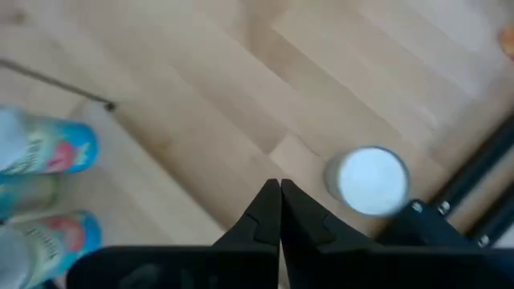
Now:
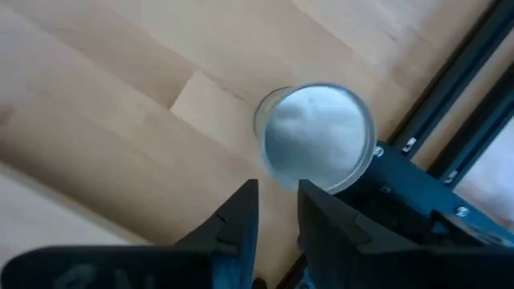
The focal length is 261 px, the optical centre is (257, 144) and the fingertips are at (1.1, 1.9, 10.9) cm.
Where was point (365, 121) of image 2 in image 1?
[405, 177]
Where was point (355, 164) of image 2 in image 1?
[394, 205]
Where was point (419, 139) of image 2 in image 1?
[454, 206]
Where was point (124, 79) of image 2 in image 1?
[242, 131]
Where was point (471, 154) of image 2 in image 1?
[500, 226]
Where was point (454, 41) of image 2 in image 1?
[480, 137]
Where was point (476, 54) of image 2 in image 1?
[497, 149]
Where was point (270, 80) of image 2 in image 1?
[339, 146]
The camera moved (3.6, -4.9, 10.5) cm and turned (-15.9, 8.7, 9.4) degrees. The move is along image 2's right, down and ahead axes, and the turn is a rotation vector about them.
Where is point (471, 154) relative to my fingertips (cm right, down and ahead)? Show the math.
Match in image 1: (500, 226)
Lens distortion: small
With the camera's turn undone = (500, 226) rotated by (15.9, -8.7, -9.4) degrees = (433, 115)
Shift in y = 115 - 154 = -39 px
Pixels from centre = 115 - 144 = -29 px
Depth = (focal length × move down - pixels from centre × move ahead) / shift = (261 × (-4.9) - (-29) × 10.5) / (-39) = (-1278.9 - (-304.5)) / (-39) = -974.4 / (-39) = 25.0 cm
Right of the camera ≈ 20.8 cm
Down from the camera ≈ 1.0 cm
Offset = (right, down, depth) - fingertips = (20.8, 1.0, 25.0) - (1.1, 1.9, 10.9) = (19.7, -0.9, 14.1) cm
Between the fingers? no
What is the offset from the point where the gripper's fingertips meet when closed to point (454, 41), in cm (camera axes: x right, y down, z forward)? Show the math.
Match in image 1: (480, 137)
Lens distortion: small
With the camera's turn undone = (480, 137) rotated by (15.9, -8.7, -9.4) degrees = (421, 35)
Shift in x = 421 - 454 = -33 px
Pixels from centre = 421 - 257 = 164 px
Depth = (focal length × move right - pixels from centre × move ahead) / shift = (261 × 3.6 - 164 × 10.5) / (-33) = (939.6 - 1722) / (-33) = -782.4 / (-33) = 23.7 cm
Right of the camera ≈ 18.2 cm
Down from the camera ≈ -9.5 cm
Offset = (right, down, depth) - fingertips = (18.2, -9.5, 23.7) - (1.1, 1.9, 10.9) = (17.1, -11.4, 12.8) cm
Between the fingers? no
